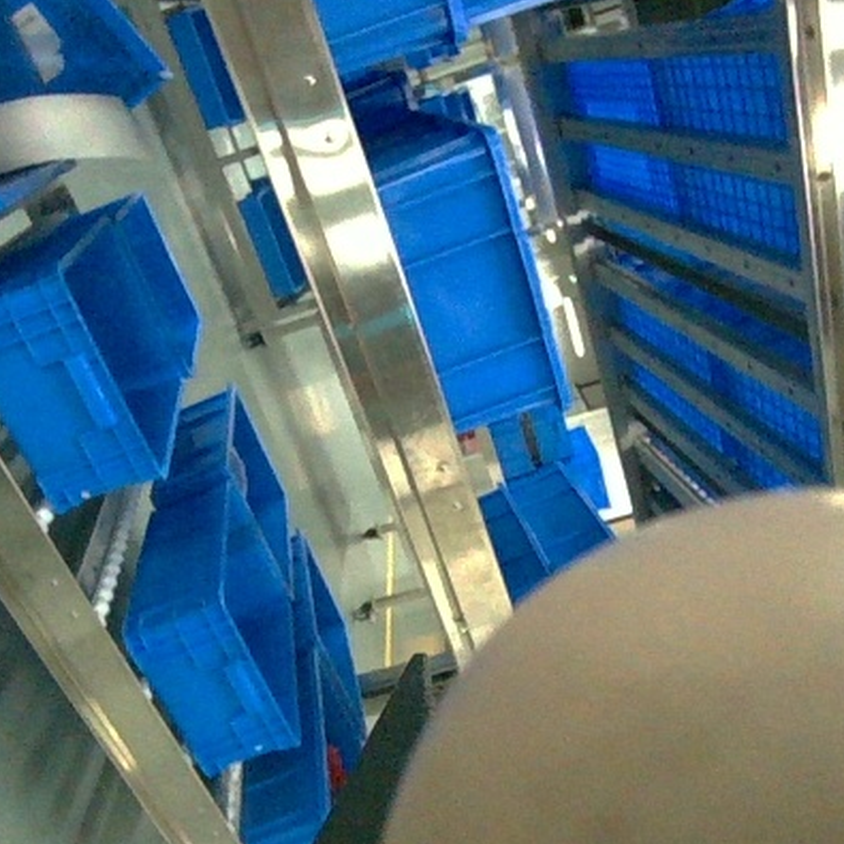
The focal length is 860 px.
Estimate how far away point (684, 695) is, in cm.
6.7
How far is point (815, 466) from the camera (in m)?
1.265
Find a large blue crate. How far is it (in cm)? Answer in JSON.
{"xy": [439, 169], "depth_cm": 92.1}
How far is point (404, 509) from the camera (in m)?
1.079
